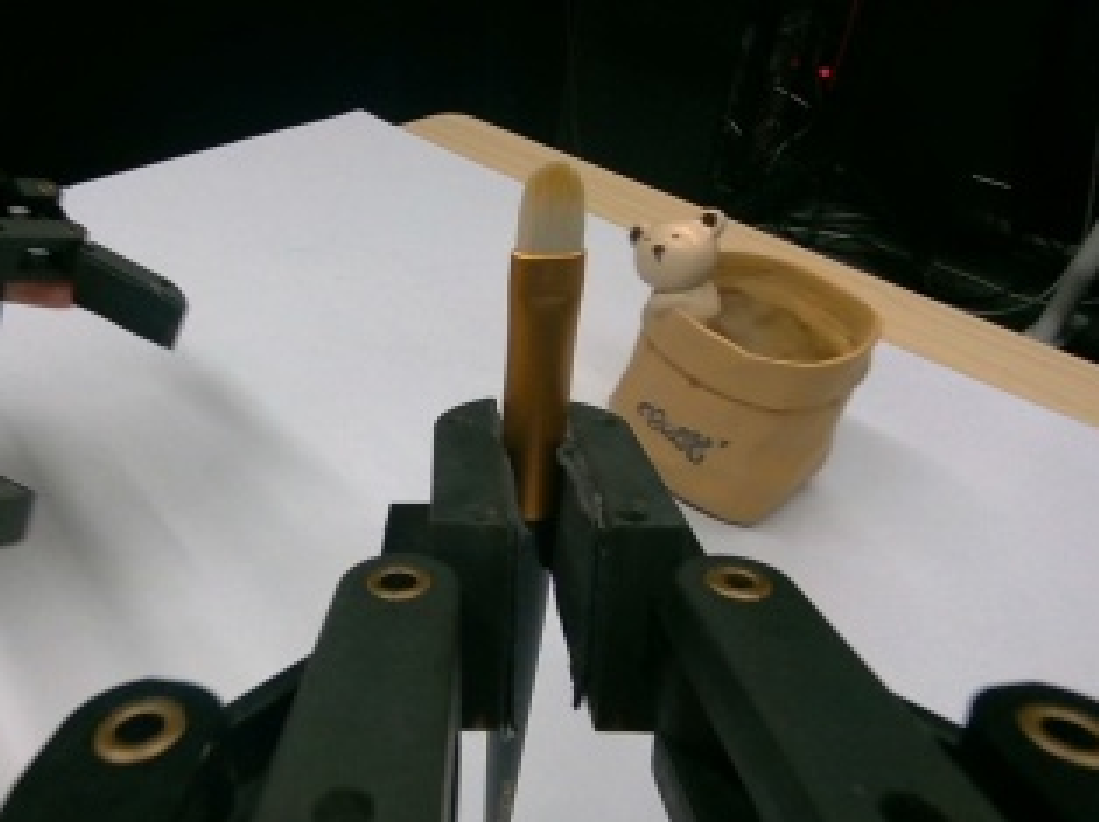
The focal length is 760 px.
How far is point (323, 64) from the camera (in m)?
1.24
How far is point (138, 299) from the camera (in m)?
0.27
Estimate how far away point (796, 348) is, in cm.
29.3
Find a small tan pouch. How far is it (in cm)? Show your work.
Location: (736, 386)
Opposite edges: (640, 333), (831, 428)
Apparent span = √((831 - 640)² + (428 - 333)²) = 213 px
Physical span ≈ 7.3 cm
Depth = focal length × physical span / apparent span = 760 × 7.3 / 213 = 26.0 cm
